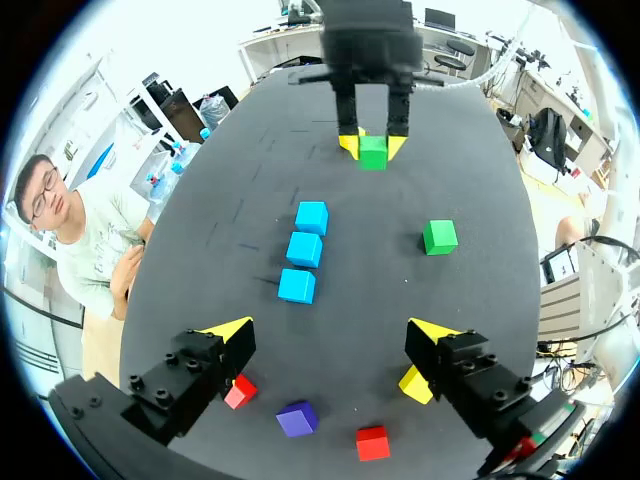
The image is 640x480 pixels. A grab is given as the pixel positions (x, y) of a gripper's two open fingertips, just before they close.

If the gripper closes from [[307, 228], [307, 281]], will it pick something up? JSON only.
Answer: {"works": false, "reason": "blocked"}

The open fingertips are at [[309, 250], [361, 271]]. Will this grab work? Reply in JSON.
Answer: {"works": false, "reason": "finger_hits_object"}

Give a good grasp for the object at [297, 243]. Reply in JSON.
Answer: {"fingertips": [[284, 242], [332, 265]]}

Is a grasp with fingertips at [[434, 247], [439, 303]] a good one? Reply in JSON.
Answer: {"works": false, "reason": "finger_hits_object"}

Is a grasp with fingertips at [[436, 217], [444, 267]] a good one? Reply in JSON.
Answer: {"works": true}

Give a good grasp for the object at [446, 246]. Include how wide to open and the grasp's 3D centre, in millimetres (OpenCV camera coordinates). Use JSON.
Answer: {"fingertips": [[406, 226], [465, 258]], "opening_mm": 83, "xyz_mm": [125, -3, 224]}

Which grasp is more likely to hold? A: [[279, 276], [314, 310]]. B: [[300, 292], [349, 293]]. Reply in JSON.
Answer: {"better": "A", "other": "finger_hits_object"}

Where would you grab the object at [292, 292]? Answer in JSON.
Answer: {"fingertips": [[268, 288], [334, 285]]}

